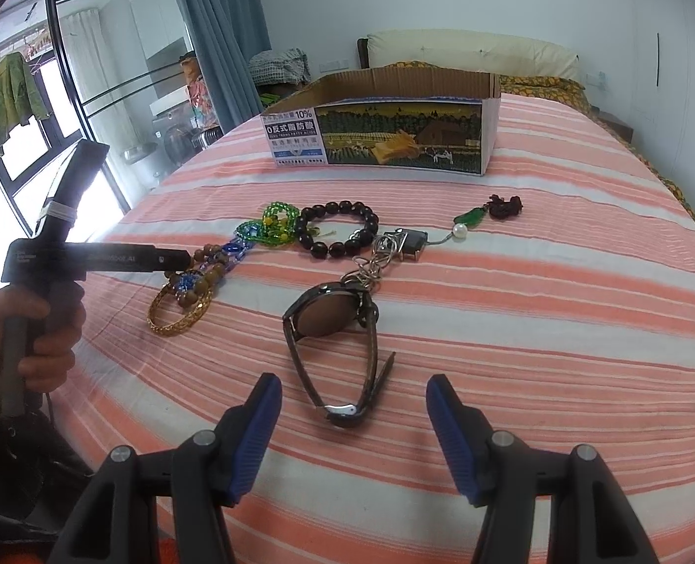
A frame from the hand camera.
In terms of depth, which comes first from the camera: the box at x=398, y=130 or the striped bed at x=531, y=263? the striped bed
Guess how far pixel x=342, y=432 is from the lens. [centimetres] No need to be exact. 14 centimetres
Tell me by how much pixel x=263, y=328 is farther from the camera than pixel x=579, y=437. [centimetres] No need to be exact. 9 centimetres
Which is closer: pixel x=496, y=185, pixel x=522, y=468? pixel x=522, y=468
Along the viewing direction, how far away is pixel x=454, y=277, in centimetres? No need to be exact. 20 centimetres
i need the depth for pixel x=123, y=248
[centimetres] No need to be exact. 17 centimetres
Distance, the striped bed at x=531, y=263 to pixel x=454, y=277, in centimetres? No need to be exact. 6 centimetres
